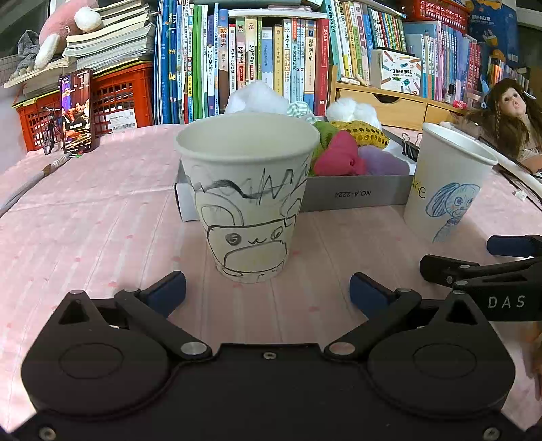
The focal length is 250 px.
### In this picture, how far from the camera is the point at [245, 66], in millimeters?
I'd estimate 458 millimeters.

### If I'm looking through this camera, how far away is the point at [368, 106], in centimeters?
Roughly 34.2 centimeters from the viewpoint.

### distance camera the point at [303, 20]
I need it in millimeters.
It's 412 millimeters away.

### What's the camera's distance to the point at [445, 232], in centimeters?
Close to 18.4 centimeters.

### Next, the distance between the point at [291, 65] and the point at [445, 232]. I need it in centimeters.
roughly 44.9 centimeters

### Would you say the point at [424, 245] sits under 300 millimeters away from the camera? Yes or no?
yes

